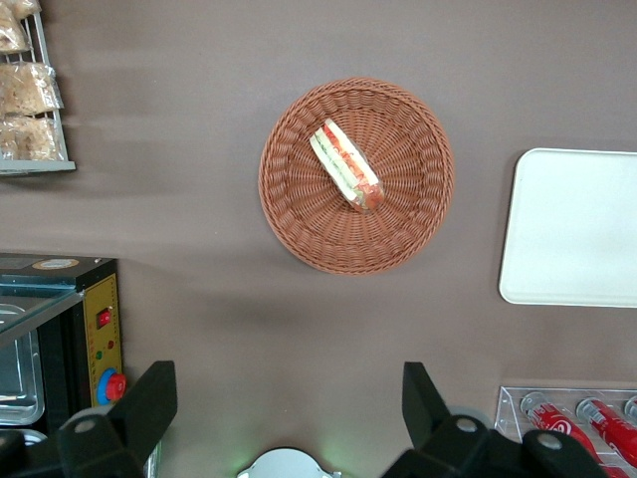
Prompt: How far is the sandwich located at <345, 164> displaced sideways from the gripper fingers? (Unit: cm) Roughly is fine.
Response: right: 5 cm

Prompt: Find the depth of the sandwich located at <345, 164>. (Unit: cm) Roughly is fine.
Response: ~53 cm

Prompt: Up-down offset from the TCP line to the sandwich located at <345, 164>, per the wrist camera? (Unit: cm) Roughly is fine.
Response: up: 10 cm

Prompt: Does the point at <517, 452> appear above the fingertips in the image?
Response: no

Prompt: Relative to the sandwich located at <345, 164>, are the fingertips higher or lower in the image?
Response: lower

